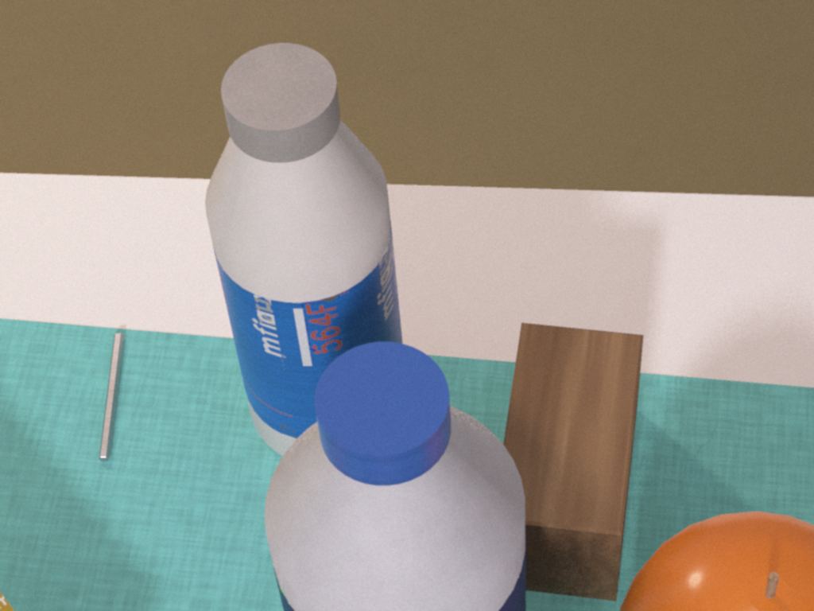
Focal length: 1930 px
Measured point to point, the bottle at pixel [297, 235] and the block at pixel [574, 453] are 107 mm apart.
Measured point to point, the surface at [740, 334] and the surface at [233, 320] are 172 mm apart.
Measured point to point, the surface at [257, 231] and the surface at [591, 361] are 117 mm apart.
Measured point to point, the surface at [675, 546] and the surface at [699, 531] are 8 mm apart.
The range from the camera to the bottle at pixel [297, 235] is 516 mm.
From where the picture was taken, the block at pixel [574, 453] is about 557 mm away.
